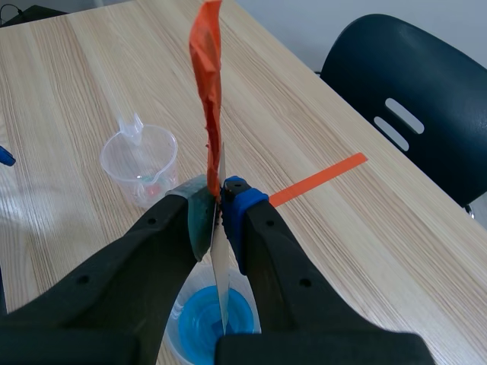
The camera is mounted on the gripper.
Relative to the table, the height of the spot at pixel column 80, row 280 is 317 mm.
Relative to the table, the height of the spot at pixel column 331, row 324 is 325 mm.
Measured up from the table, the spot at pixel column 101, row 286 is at 320 mm.
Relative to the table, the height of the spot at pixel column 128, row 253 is 314 mm.
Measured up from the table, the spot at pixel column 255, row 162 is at 0 mm.
